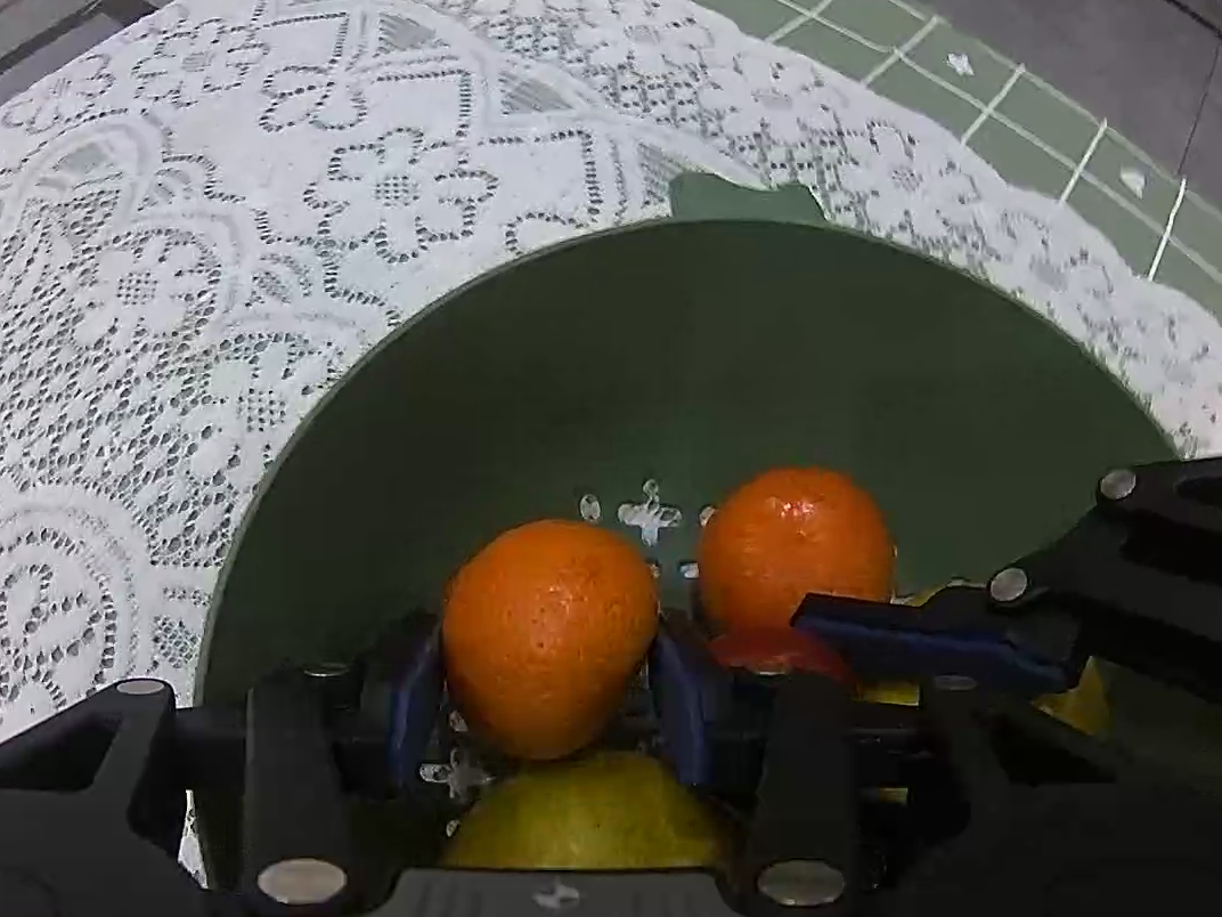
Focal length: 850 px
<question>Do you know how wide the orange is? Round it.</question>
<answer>4 cm</answer>
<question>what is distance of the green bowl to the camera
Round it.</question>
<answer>19 cm</answer>
